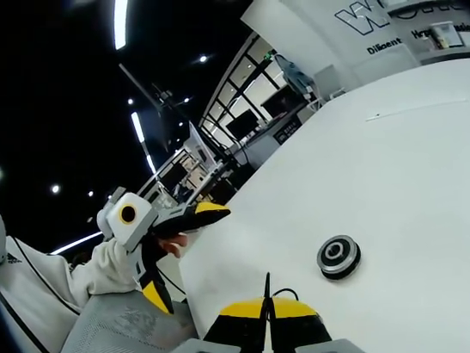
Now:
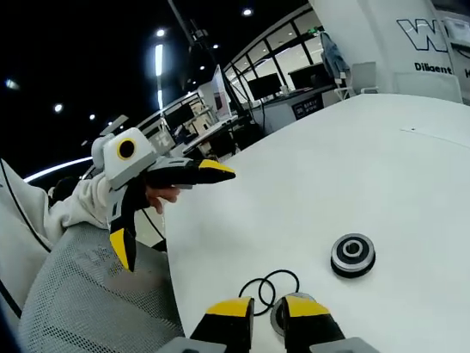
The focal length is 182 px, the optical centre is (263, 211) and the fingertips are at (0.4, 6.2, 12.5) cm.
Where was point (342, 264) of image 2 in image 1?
[328, 268]
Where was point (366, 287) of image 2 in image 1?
[355, 285]
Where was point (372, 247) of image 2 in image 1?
[353, 244]
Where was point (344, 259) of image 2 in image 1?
[329, 262]
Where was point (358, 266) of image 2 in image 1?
[341, 266]
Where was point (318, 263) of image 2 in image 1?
[310, 273]
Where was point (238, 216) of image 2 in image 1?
[241, 250]
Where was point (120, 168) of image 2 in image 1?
[129, 231]
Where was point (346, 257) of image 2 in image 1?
[330, 259]
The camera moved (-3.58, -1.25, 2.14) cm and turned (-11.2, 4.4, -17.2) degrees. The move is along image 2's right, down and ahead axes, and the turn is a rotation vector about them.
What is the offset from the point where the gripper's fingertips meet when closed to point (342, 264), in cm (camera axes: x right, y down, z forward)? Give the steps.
Match in image 1: (328, 268)
Lens distortion: too large to triangulate
Estimated depth ≈ 14.3 cm
Right of the camera ≈ 6.9 cm
Down from the camera ≈ 4.6 cm
Offset = (right, down, depth) - fingertips = (6.9, 4.6, 14.3) - (0.4, 6.2, 12.5) = (6.5, -1.6, 1.8) cm
Between the fingers? no
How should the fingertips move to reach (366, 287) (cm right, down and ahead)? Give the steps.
Match in image 1: (355, 285)
Lens distortion: too large to triangulate
Estimated depth ≈ 13.1 cm
Right of the camera ≈ 9.1 cm
Down from the camera ≈ 6.7 cm
Offset = (right, down, depth) - fingertips = (9.1, 6.7, 13.1) - (0.4, 6.2, 12.5) = (8.7, 0.5, 0.6) cm
Between the fingers? no
